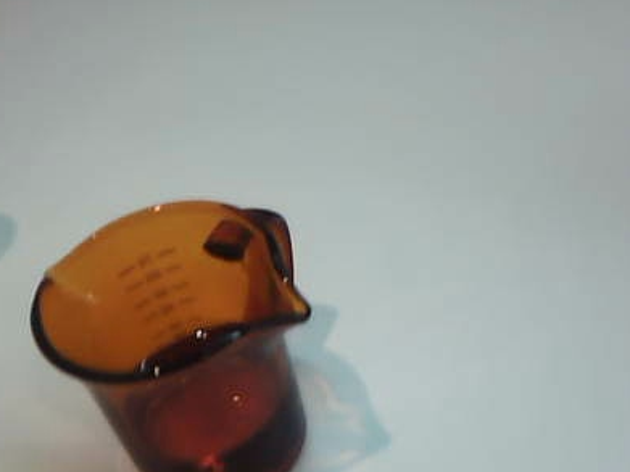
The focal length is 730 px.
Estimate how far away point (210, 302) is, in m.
0.203
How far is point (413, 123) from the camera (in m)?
0.299
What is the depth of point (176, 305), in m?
0.203
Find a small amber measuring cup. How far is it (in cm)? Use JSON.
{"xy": [169, 310], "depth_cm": 20.3}
